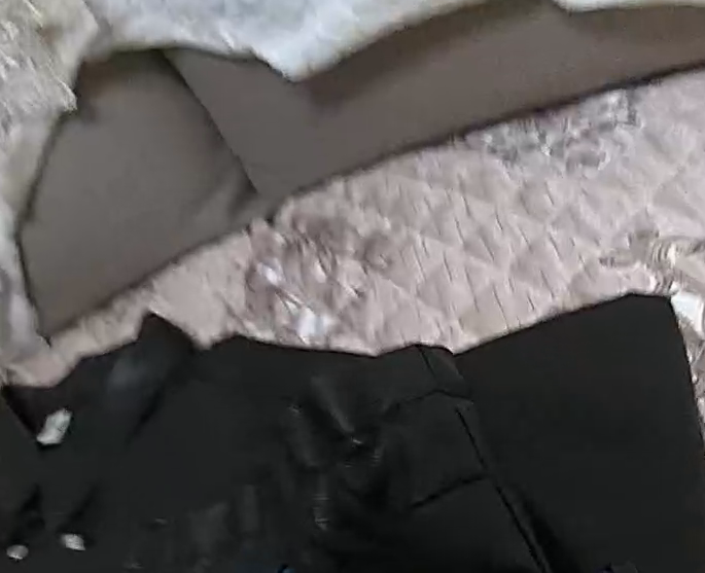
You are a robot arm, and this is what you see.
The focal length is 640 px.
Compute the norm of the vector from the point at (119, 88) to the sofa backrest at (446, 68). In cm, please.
About 22.2cm apart.

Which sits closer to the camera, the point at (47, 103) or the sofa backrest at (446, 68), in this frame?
It's the sofa backrest at (446, 68).

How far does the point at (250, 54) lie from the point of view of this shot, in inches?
Looks like 13.7in.

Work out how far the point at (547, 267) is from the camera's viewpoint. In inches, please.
Maybe 9.1in.

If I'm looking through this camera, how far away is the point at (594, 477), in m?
0.139m.

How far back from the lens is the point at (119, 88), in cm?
Roughly 40.1cm.

